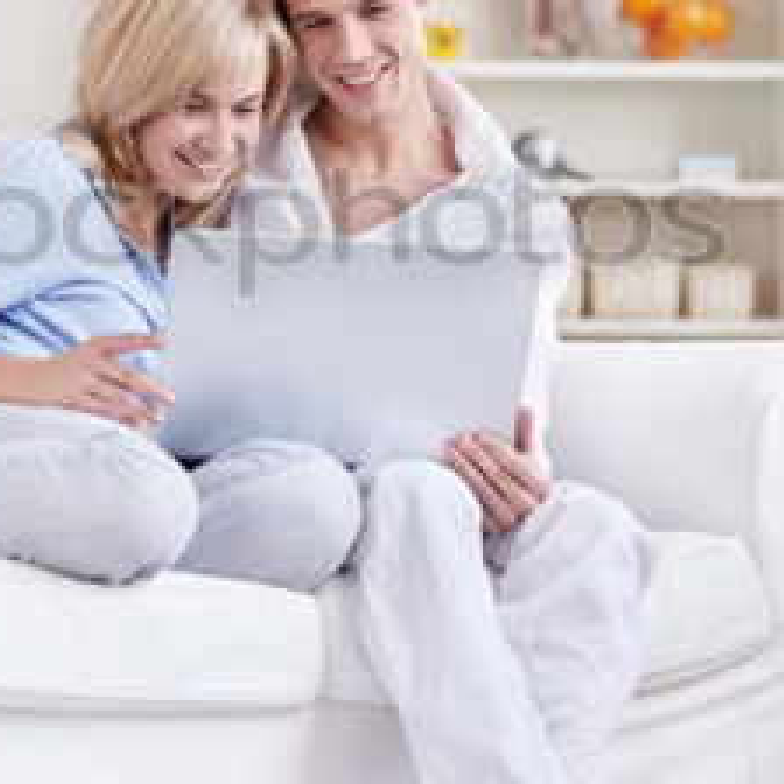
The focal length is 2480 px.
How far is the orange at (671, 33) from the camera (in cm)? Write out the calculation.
Edge pixels: (669, 6), (669, 60)
Actual size ~ 9.9 cm
Size in pixels = 60 - 6 = 54 px
Depth = focal length * actual size / size in pixels = 2480 * 9.9 / 54 = 454.7 cm
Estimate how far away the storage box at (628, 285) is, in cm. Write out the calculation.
Edge pixels: (588, 289), (681, 289)
Actual size ~ 16.7 cm
Size in pixels = 681 - 588 = 93 px
Depth = focal length * actual size / size in pixels = 2480 * 16.7 / 93 = 445.3 cm
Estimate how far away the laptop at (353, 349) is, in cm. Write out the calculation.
Edge pixels: (166, 344), (532, 359)
Actual size ~ 31.5 cm
Size in pixels = sqrt((532 - 166)**2 + (359 - 344)**2) = 366 px
Depth = focal length * actual size / size in pixels = 2480 * 31.5 / 366 = 213.4 cm
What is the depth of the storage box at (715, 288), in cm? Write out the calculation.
Edge pixels: (683, 291), (756, 291)
Actual size ~ 13.1 cm
Size in pixels = 756 - 683 = 73 px
Depth = focal length * actual size / size in pixels = 2480 * 13.1 / 73 = 445.0 cm
